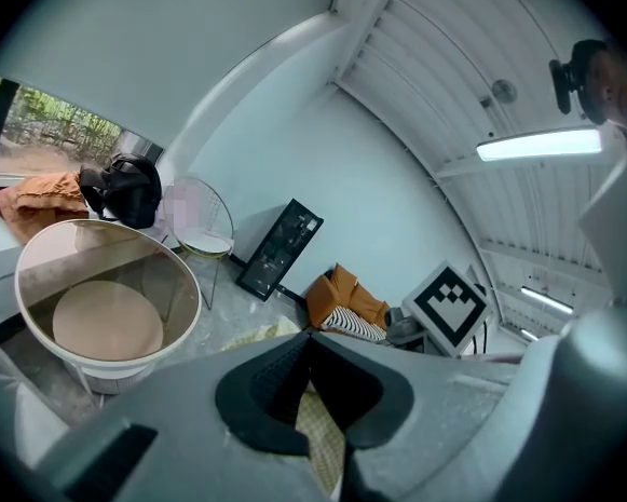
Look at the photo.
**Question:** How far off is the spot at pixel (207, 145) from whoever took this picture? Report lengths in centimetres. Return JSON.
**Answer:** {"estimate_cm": 78.1}

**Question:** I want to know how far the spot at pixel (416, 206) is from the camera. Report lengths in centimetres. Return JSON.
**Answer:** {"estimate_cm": 222.3}

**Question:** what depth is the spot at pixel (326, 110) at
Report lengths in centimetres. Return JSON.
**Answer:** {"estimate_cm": 172.1}

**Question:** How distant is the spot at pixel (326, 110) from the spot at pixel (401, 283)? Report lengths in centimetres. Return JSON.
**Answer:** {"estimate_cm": 275.7}

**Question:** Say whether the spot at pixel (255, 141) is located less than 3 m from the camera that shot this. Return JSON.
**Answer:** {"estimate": true}

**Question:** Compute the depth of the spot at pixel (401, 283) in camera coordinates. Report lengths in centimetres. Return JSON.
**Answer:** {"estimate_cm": 244.3}

